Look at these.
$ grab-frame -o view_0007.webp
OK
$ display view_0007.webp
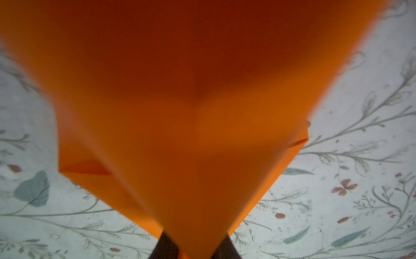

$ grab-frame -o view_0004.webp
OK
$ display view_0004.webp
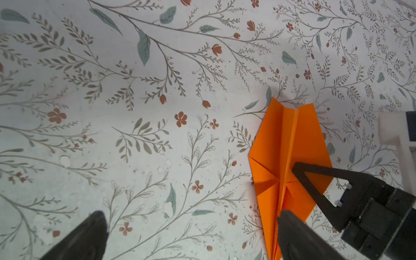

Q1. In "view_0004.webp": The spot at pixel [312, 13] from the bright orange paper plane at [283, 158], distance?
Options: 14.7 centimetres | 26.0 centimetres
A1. 26.0 centimetres

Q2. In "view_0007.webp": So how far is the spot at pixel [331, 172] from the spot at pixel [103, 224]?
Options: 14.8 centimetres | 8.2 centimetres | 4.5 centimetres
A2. 14.8 centimetres

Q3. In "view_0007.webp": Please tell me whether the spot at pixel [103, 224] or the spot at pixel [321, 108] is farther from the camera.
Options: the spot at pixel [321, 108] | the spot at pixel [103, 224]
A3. the spot at pixel [103, 224]

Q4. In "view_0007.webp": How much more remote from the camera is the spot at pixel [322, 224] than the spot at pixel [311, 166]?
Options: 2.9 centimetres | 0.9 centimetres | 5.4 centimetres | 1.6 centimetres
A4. 2.9 centimetres

